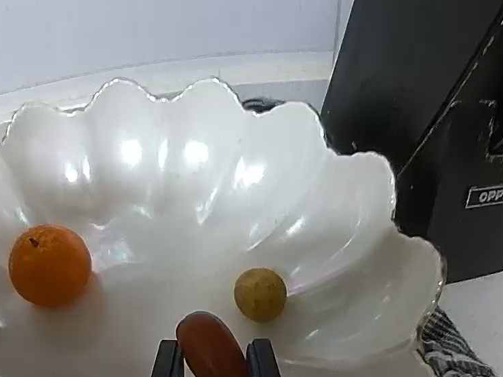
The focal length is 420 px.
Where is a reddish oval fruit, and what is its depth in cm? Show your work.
Position in the image: (213, 354)
Opposite edges: (191, 370), (236, 341)
Apparent size = sqrt((236 - 191)**2 + (370 - 341)**2) = 54 px
Actual size ~ 1.6 cm
Depth = focal length * actual size / apparent size = 420 * 1.6 / 54 = 12.4 cm
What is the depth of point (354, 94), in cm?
23.9
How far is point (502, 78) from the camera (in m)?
0.129
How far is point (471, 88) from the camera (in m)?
0.138
